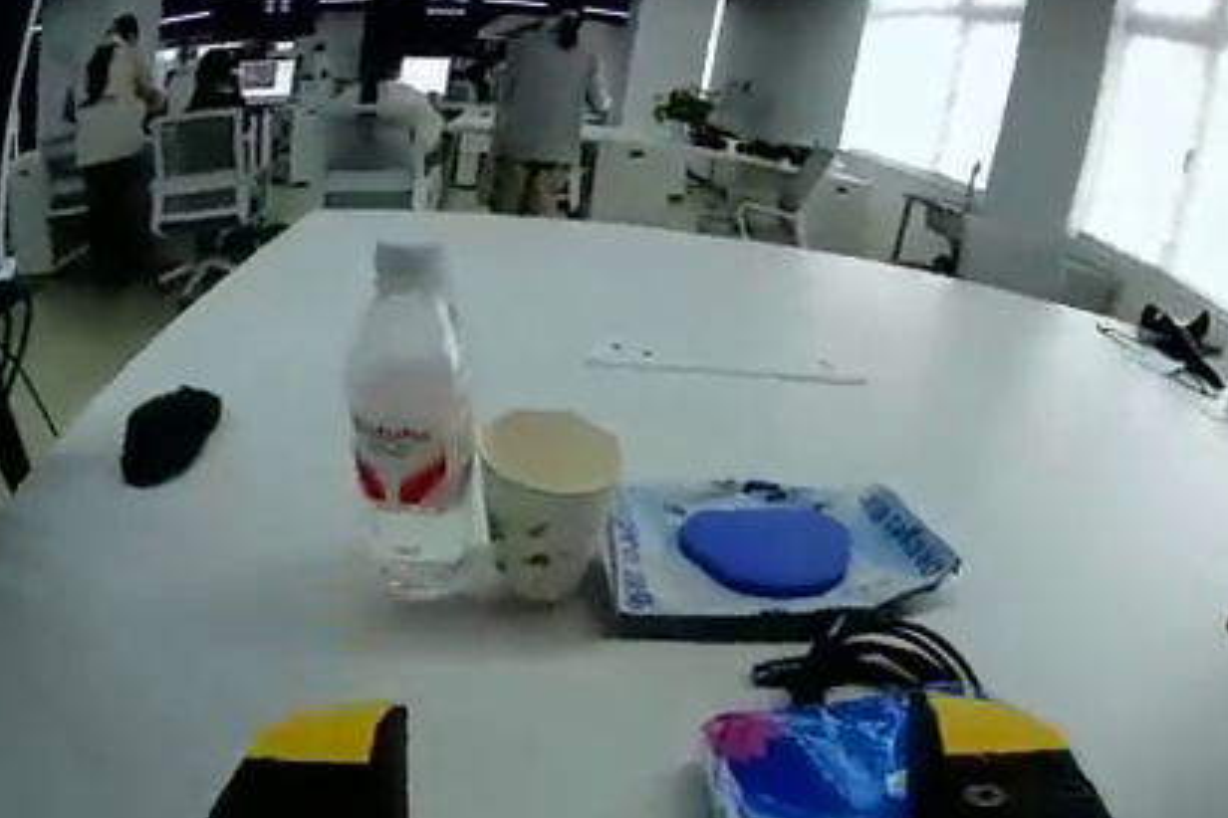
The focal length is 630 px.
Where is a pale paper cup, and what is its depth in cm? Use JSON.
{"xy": [545, 497], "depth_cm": 26.3}
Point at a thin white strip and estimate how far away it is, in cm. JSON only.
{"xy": [730, 362], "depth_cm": 61.3}
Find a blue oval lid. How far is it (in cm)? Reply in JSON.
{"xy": [775, 550], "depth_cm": 35.6}
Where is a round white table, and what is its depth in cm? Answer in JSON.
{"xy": [222, 616], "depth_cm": 24.8}
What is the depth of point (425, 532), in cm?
26.9
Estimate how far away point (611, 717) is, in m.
0.26
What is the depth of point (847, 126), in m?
4.26
